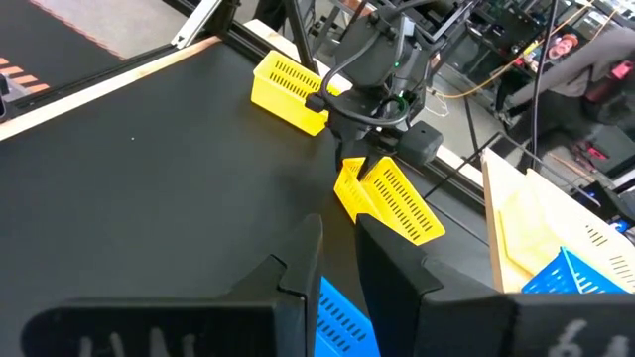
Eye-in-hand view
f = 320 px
**Give me the range from the camera to the surface at (459, 67). Tell me briefly.**
About 395.5 cm.

**Report the point-to-point distance between the surface at (459, 67) and the surface at (382, 16). Tell me briefly.**
Approximately 420.2 cm.

**camera to the surface at (186, 267) distance pls
Tell me briefly.**
Close to 31.5 cm.

**How far away does the surface at (120, 282) sit from the point where this was shot? Tell me briefly.**
Roughly 27.9 cm.

**Please report the distance between the lens and the surface at (385, 197). Tell me briefly.**
Somewhere near 52.8 cm.

**the depth at the surface at (382, 16)? Tell me briefly.**
Its depth is about 29.8 cm.

**Need depth of the surface at (534, 16) from the camera. Tell me briefly.**
325.3 cm or so.

**I'd like to know the distance between the surface at (326, 288) and the surface at (385, 197). Tell me briefly.**
Roughly 25.1 cm in a straight line.

